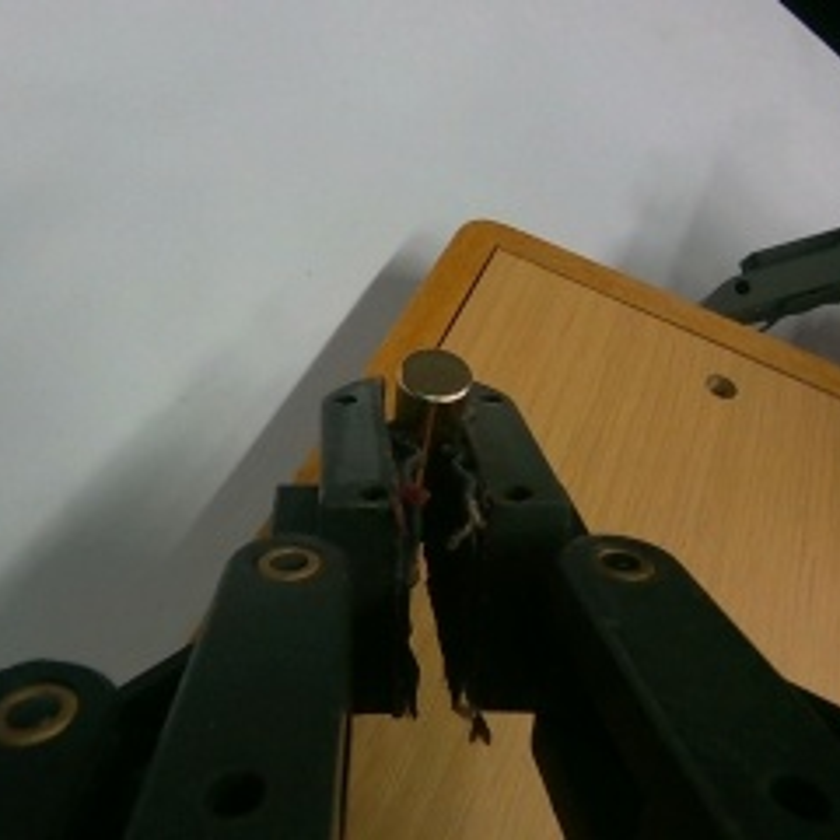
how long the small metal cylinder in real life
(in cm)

1.1 centimeters

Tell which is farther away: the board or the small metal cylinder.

the board

